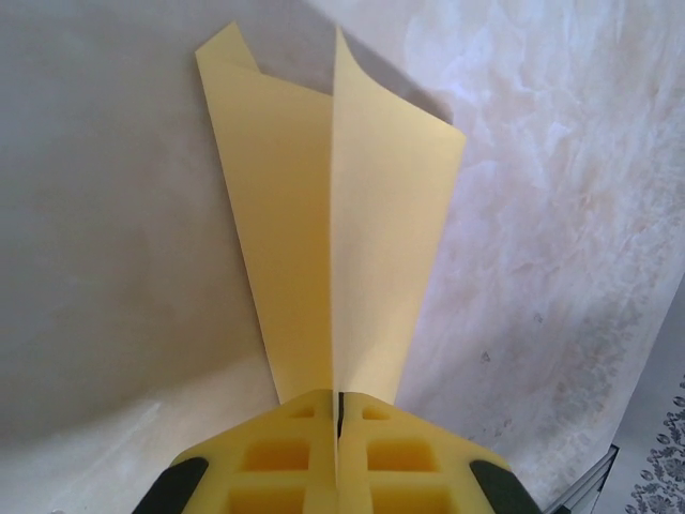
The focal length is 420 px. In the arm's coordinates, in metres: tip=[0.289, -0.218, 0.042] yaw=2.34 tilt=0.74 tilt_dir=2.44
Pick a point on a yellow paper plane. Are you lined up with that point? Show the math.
Yellow paper plane: at (343, 247)
Where the gripper would land if lowered vertically: (270, 360)
Gap right in the image: about 0.022 m
Gap up in the image: about 0.027 m
Image right, in the arm's axes = (cos(yaw), sin(yaw)) = (cos(2.34), sin(2.34)) = (-0.696, 0.718)
Image up, in the arm's axes = (-sin(yaw), cos(yaw)) = (-0.718, -0.696)
Move = gap right * image right + gap up * image up = 0.022 * (-0.696, 0.718) + 0.027 * (-0.718, -0.696) = (-0.035, -0.003) m
Goal = tip + move = (0.289, -0.218) + (-0.035, -0.003) = (0.254, -0.221) m
Length of the move = sqrt((-0.035)^2 + (-0.003)^2) = 0.035 m
Lined up (within 0.02 m)? 0.035 >= 0.02, so no
